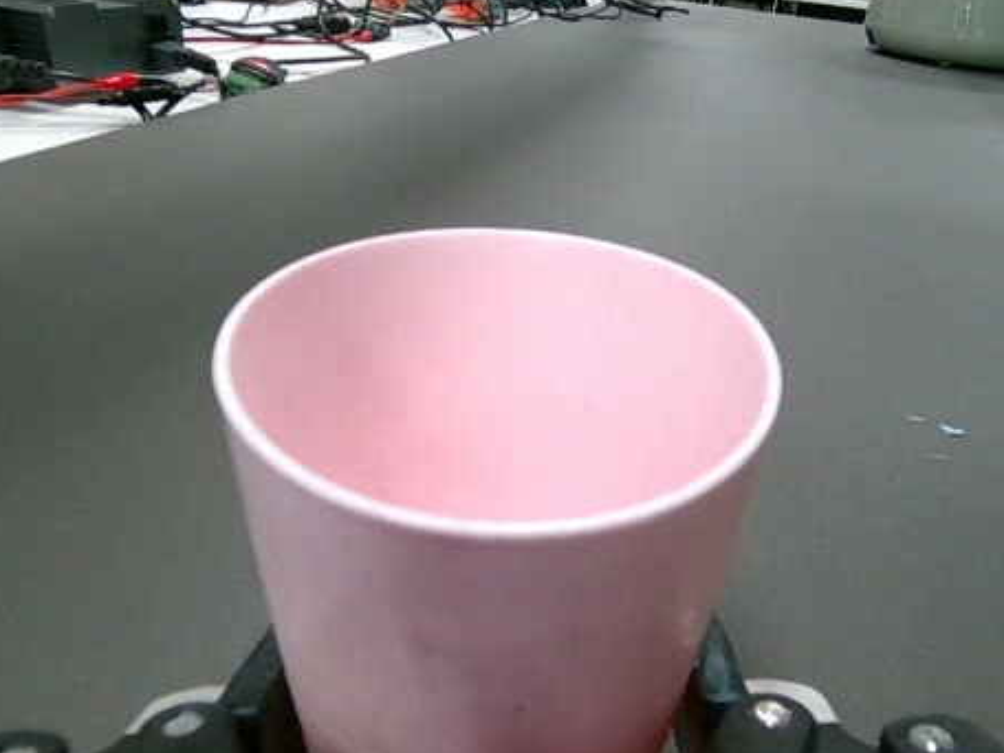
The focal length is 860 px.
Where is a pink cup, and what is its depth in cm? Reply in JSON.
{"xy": [496, 430], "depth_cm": 15.0}
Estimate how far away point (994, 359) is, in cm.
31.7
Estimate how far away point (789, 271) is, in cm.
37.9
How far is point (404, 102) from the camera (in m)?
0.620
